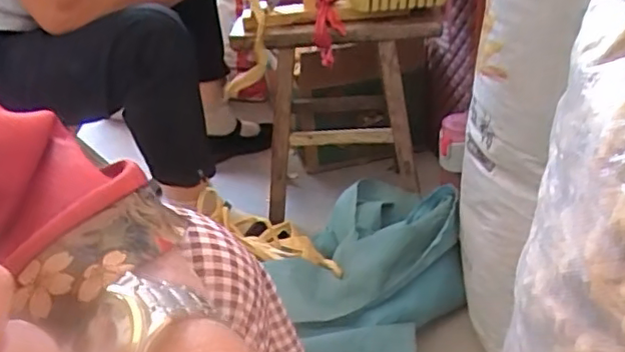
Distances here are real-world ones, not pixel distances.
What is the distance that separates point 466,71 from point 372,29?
21.7cm

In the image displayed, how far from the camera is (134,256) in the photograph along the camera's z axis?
222 millimetres

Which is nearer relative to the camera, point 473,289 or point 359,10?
point 473,289

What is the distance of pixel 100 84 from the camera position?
2.902 feet

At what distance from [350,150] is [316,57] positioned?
23.5 cm

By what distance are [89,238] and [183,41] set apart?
2.062 feet

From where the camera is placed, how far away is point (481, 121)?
0.755m

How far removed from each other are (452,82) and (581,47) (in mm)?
692

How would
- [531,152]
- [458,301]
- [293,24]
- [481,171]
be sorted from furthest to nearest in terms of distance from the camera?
1. [293,24]
2. [458,301]
3. [481,171]
4. [531,152]

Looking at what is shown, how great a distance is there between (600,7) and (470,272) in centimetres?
43.7

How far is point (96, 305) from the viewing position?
0.203 m

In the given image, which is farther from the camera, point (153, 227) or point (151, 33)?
point (151, 33)

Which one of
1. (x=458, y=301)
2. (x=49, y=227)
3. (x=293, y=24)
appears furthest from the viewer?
(x=293, y=24)

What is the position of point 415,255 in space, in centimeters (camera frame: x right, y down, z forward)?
(14.4, 11.2, 85.6)

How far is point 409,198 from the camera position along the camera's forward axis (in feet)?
3.302

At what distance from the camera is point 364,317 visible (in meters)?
0.806

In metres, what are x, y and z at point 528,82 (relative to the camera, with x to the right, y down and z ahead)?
(0.223, -0.097, 0.635)

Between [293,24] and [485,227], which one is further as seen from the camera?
[293,24]

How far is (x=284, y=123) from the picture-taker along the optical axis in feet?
3.407

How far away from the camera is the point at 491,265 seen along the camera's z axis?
0.771 m

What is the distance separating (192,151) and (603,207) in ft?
2.111

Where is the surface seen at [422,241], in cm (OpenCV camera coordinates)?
(15.5, 9.3, 86.1)

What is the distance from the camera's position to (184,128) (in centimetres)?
89.2
